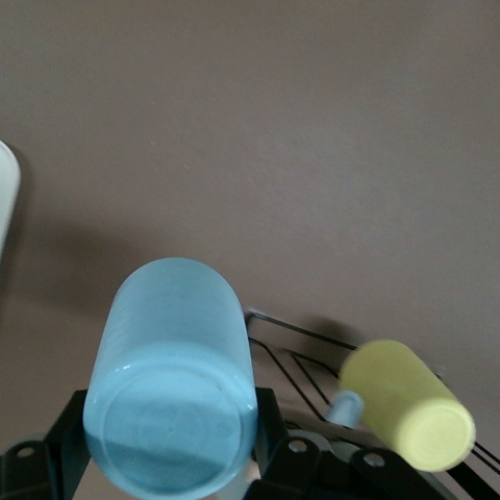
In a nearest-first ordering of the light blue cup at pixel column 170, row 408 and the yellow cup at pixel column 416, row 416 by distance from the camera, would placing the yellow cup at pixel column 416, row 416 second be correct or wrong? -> correct
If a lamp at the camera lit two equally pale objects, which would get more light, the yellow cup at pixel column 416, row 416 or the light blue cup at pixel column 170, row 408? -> the light blue cup
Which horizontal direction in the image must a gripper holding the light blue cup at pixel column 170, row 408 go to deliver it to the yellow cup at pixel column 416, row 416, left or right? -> right
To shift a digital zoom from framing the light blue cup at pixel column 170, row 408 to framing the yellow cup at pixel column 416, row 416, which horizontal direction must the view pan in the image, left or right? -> right
